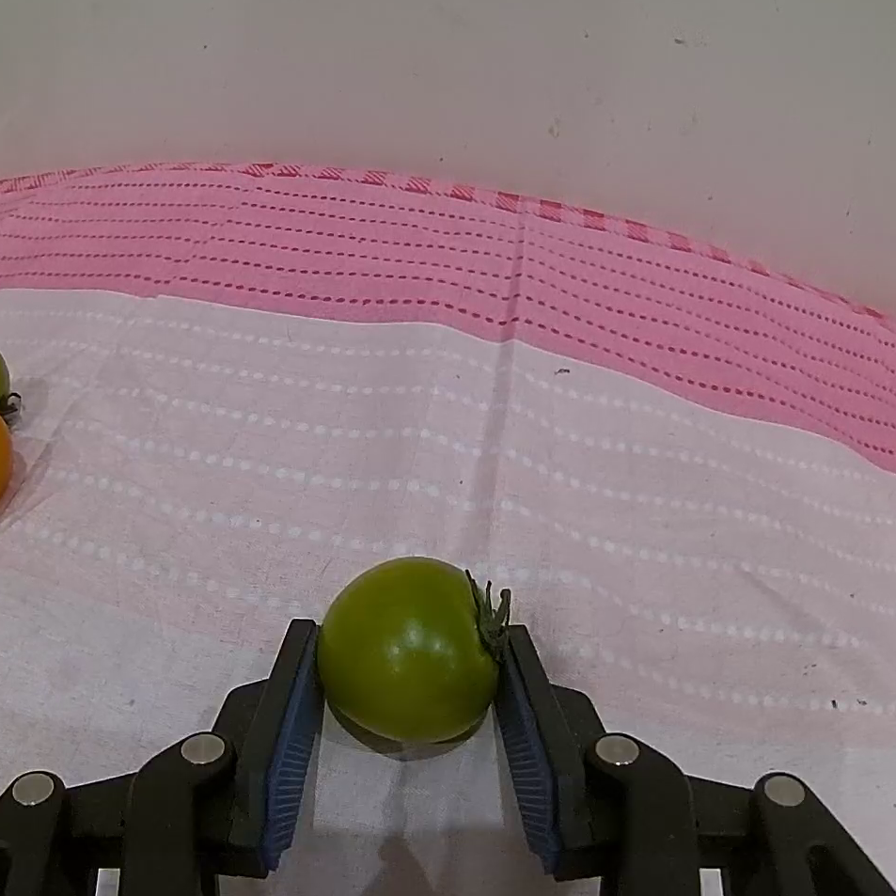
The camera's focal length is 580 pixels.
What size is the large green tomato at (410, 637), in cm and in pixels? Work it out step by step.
Actual size: about 3.3 cm
Edges: (395, 740), (423, 558)
Size in pixels = sqrt((423 - 395)^2 + (740 - 558)^2) = 184 px
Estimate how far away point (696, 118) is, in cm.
24.3
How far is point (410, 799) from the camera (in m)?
0.107
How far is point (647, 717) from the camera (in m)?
0.120
